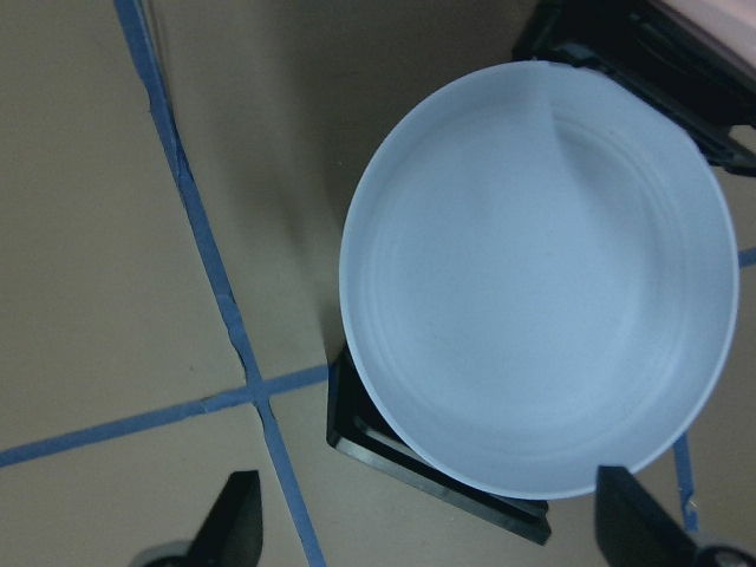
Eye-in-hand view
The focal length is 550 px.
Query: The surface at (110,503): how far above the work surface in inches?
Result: approx. 0.0 inches
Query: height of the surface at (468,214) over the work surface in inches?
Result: approx. 1.0 inches
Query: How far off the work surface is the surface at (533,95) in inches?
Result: approx. 1.7 inches
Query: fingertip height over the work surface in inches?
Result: approx. 6.0 inches
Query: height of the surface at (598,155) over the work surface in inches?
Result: approx. 1.2 inches
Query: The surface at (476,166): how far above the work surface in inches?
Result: approx. 1.0 inches
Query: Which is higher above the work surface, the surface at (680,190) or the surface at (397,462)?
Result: the surface at (397,462)
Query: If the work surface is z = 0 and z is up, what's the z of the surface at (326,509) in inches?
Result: approx. 0.0 inches
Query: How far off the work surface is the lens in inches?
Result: approx. 11.5 inches
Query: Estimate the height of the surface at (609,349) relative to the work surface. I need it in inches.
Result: approx. 1.2 inches
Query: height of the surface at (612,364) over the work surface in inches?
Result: approx. 1.4 inches
